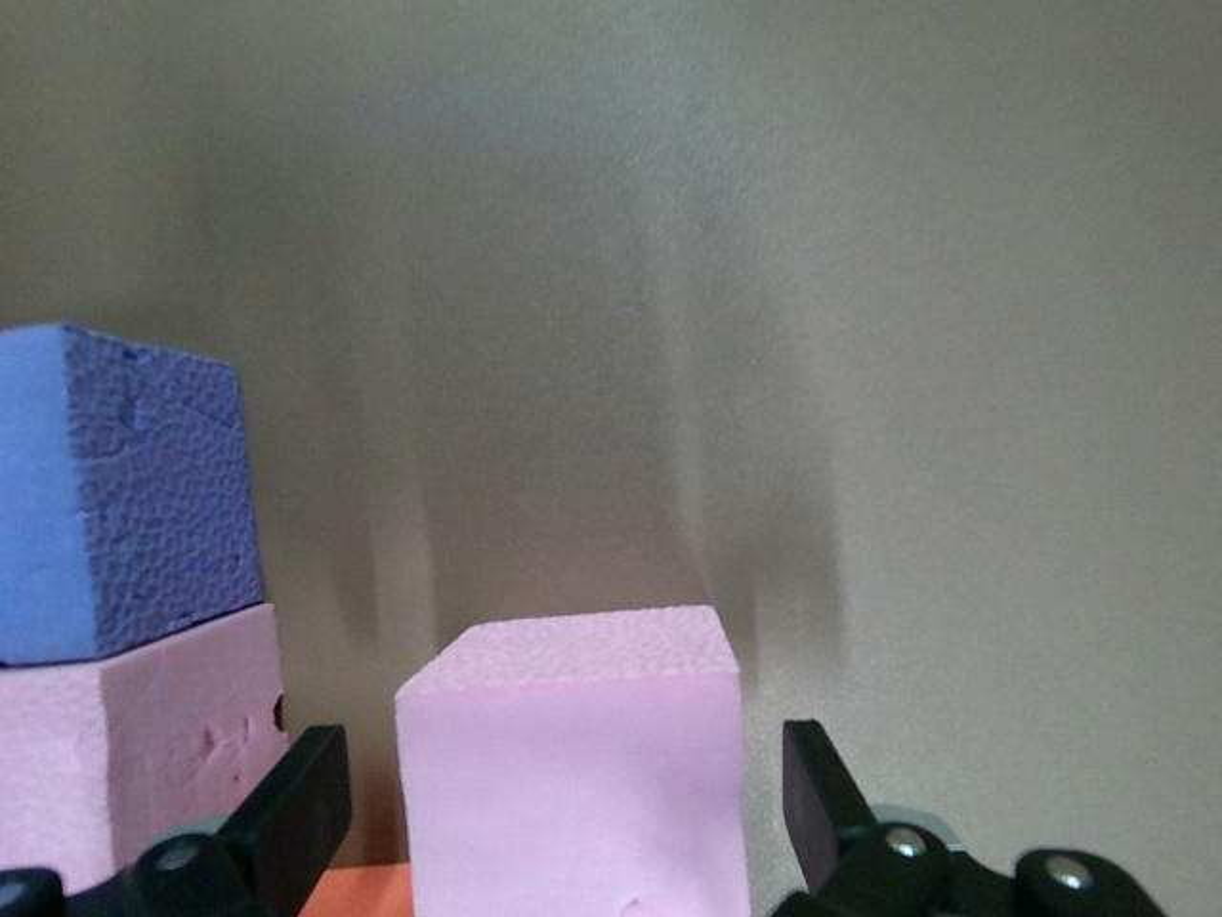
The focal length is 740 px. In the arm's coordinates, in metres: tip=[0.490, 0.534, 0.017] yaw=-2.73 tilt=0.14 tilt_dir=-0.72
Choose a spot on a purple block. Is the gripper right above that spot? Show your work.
Purple block: at (569, 746)
Where the gripper would land: (567, 730)
Gap right in the image ≈ 0.005 m
Gap up in the image ≈ 0.012 m (measured parallel to the ground, though from here the point appears below the landing spot)
Image right, in the arm's axes = (cos(yaw), sin(yaw)) = (cos(-2.73), sin(-2.73)) = (-0.916, -0.400)
Image up, in the arm's axes = (-sin(yaw), cos(yaw)) = (0.400, -0.916)
Move = gap right × image right + gap up × image up = 0.005 × (-0.916, -0.400) + 0.012 × (0.400, -0.916) = (0.000, -0.013) m
Target = tip + move = (0.490, 0.534) + (0.000, -0.013) = (0.490, 0.521) m
Length of the move = √(0.000² + (-0.013)²) = 0.013 m
Lined up (within 0.02 m)? 0.013 < 0.02, so yes
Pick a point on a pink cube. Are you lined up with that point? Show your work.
Pink cube: at (138, 744)
Where the gripper would land: (567, 730)
Gap right in the image ≈ -0.076 m
Gap up in the image ≈ 0.008 m
Image right, in the arm's axes = (cos(yaw), sin(yaw)) = (cos(-2.73), sin(-2.73)) = (-0.916, -0.400)
Image up, in the arm's axes = (-sin(yaw), cos(yaw)) = (0.400, -0.916)
Move = gap right × image right + gap up × image up = -0.076 × (-0.916, -0.400) + 0.008 × (0.400, -0.916) = (0.073, 0.023) m
Target = tip + move = (0.490, 0.534) + (0.073, 0.023) = (0.563, 0.557) m
Length of the move = √(0.073² + 0.023²) = 0.077 m
Lined up (within 0.02 m)? 0.077 ≥ 0.02, so no
